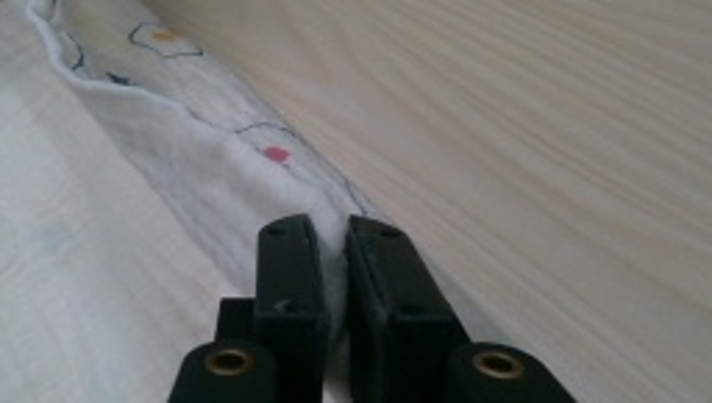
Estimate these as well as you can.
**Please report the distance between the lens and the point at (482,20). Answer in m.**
Maybe 0.267 m.

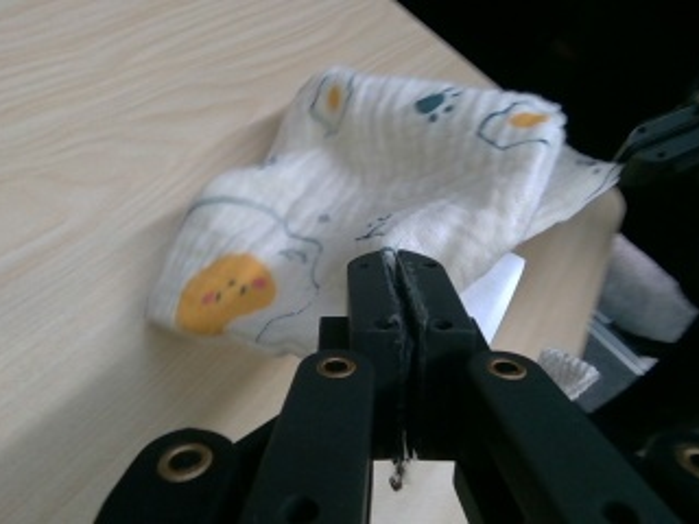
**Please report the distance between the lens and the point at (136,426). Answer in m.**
Maybe 0.163 m.

